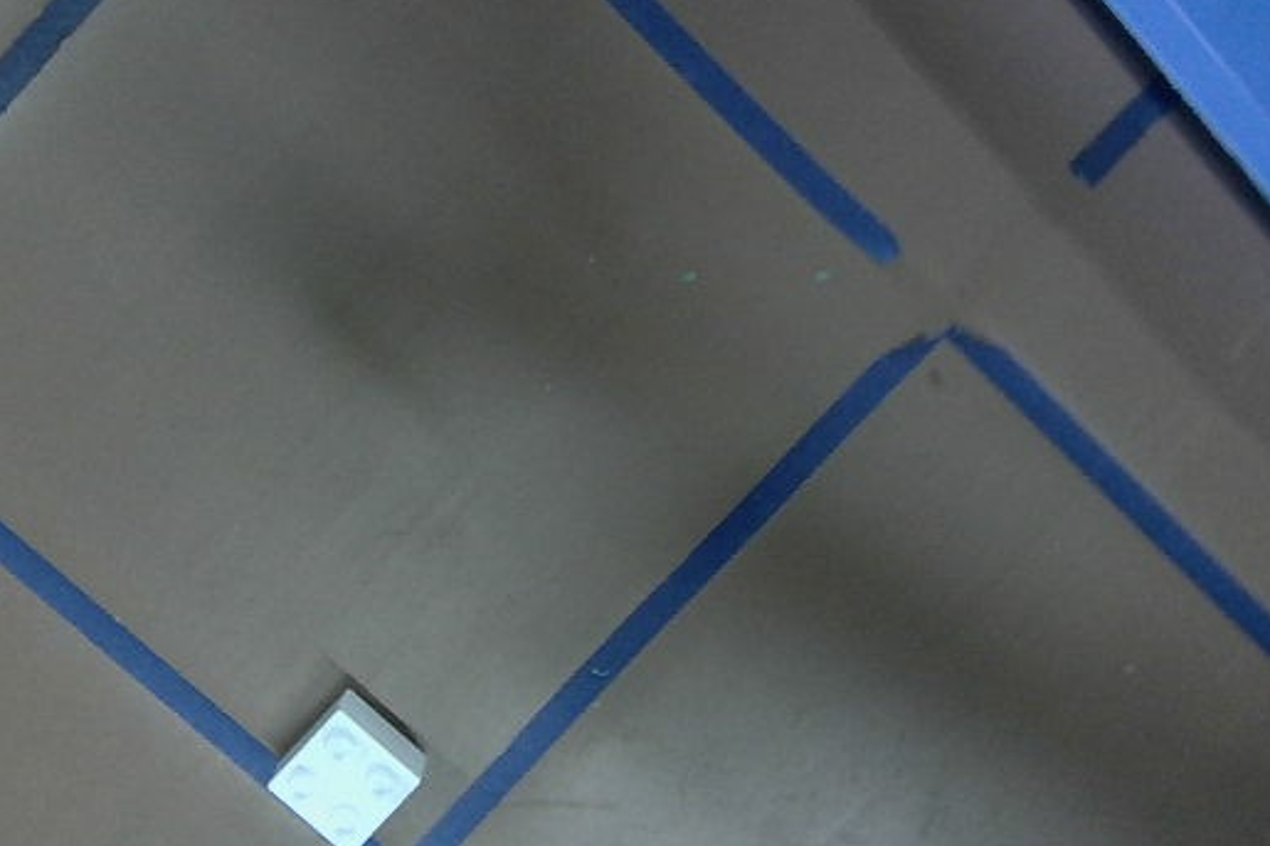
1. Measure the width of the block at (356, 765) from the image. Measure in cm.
3.9 cm, roughly.
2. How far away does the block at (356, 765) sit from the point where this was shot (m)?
Somewhere near 0.341 m.
